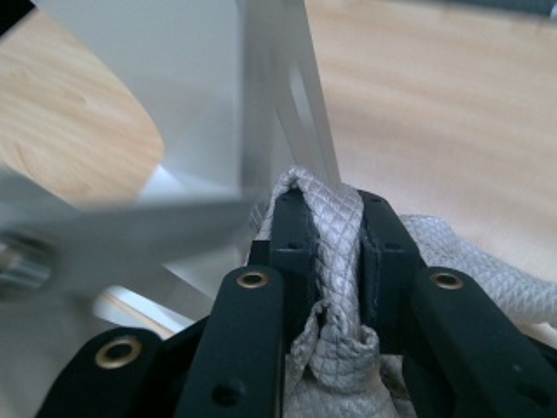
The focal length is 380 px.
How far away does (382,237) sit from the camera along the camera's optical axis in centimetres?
8.1

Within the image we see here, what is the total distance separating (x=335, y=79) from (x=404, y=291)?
0.207m

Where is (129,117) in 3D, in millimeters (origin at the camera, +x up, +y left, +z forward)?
(69, 112, 290)

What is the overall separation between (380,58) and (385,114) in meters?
0.051

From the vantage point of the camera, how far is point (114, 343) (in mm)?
62

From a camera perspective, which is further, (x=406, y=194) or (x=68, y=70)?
(x=68, y=70)

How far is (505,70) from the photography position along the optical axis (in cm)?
22.2

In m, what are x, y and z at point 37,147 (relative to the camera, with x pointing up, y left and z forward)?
(0.048, 0.186, 0.301)

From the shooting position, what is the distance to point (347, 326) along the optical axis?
0.259 ft

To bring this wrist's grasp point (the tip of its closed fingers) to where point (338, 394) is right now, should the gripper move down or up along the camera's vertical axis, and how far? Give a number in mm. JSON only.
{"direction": "down", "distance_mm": 34}

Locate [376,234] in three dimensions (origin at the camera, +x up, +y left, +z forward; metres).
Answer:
(-0.006, -0.022, 0.082)

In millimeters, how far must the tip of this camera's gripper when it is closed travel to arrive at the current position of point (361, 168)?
112

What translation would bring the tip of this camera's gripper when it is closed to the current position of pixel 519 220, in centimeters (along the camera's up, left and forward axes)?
(0.1, -10.2, 6.5)

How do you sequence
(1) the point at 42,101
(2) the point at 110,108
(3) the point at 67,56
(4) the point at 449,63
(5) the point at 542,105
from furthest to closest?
(3) the point at 67,56, (1) the point at 42,101, (2) the point at 110,108, (4) the point at 449,63, (5) the point at 542,105

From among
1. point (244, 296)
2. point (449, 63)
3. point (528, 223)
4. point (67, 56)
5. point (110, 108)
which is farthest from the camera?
point (67, 56)

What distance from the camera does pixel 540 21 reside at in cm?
23.3

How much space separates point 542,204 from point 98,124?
0.978ft

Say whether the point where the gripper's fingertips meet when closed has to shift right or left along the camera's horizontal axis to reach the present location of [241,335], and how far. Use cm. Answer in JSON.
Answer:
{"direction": "left", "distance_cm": 2.0}

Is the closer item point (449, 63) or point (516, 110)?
point (516, 110)

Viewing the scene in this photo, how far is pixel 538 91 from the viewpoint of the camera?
209mm

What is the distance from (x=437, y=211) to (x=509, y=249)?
37mm

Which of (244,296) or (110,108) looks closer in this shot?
(244,296)

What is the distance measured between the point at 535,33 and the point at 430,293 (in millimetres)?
246

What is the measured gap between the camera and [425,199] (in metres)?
0.195

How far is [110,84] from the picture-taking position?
0.318 m

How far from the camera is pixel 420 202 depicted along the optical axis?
19.5 cm
